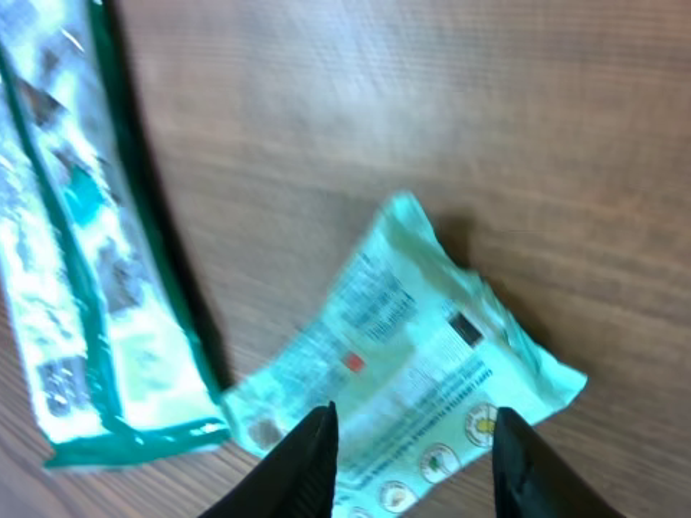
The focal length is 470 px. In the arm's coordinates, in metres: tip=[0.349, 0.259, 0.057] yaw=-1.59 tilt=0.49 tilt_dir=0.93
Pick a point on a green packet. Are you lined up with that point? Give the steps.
Green packet: pixel (413, 351)
Spot straight below the gripper: (478, 354)
Gap right in the picture ≈ -0.019 m
Gap up in the picture ≈ -0.001 m
Picture right, in the arm's axes = (cos(yaw), sin(yaw)) = (cos(-1.59), sin(-1.59)) = (-0.019, -1.000)
Picture up, in the arm's axes = (-sin(yaw), cos(yaw)) = (1.000, -0.019)
Move = gap right × picture right + gap up × picture up = -0.019 × (-0.019, -1.000) + (-0.001) × (1.000, -0.019) = (-0.001, 0.019) m
New position = tip + move = (0.349, 0.259) + (-0.001, 0.019) = (0.348, 0.278) m
Length of the move = √((-0.001)² + 0.019²) = 0.019 m
Lined up (within 0.02 m)? 0.019 < 0.02, so yes
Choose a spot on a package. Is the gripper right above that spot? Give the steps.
Package: pixel (123, 389)
Spot straight below the gripper: (478, 354)
Gap right in the picture ≈ -0.189 m
Gap up in the picture ≈ -0.054 m
Picture right, in the arm's axes = (cos(yaw), sin(yaw)) = (cos(-1.59), sin(-1.59)) = (-0.019, -1.000)
Picture up, in the arm's axes = (-sin(yaw), cos(yaw)) = (1.000, -0.019)
Move = gap right × picture right + gap up × picture up = -0.189 × (-0.019, -1.000) + (-0.054) × (1.000, -0.019) = (-0.050, 0.190) m
New position = tip + move = (0.349, 0.259) + (-0.050, 0.190) = (0.299, 0.449) m
Length of the move = √((-0.050)² + 0.190²) = 0.196 m
Lined up (within 0.02 m)? 0.196 ≥ 0.02, so no
